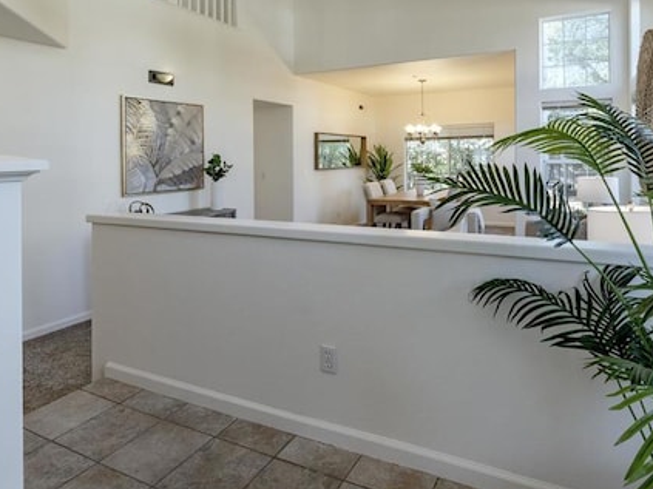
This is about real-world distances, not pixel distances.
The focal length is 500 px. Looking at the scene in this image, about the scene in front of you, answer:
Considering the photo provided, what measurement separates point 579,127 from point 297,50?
6280 mm

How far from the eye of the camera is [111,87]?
4415 mm

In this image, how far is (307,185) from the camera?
7562 millimetres

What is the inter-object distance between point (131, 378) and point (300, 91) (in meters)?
5.38

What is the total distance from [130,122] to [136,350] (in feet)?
8.59

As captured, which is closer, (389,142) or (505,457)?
(505,457)

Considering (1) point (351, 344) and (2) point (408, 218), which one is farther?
(2) point (408, 218)

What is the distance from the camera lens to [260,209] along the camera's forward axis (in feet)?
24.7

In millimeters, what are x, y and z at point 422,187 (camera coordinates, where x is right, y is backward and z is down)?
(1680, -8582, -1003)

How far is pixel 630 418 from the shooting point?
1.57m

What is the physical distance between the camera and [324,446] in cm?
213

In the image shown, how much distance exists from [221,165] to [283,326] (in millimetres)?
3707

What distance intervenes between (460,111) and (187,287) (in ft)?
25.6

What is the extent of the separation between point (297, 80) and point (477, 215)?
391 cm

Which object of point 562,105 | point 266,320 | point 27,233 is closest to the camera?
point 266,320

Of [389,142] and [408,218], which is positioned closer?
[408,218]

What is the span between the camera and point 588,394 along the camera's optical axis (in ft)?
5.34

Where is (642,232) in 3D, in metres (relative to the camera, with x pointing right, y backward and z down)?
(1.22, -1.87, -0.05)

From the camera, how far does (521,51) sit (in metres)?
5.63

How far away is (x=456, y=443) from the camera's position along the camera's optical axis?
189 centimetres

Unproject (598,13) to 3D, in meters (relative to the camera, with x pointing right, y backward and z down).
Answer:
(2.99, -5.21, -2.54)

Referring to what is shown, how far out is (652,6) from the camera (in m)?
3.63

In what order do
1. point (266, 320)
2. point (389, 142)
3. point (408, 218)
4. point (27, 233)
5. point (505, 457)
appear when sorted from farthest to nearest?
point (389, 142) > point (408, 218) > point (27, 233) > point (266, 320) > point (505, 457)
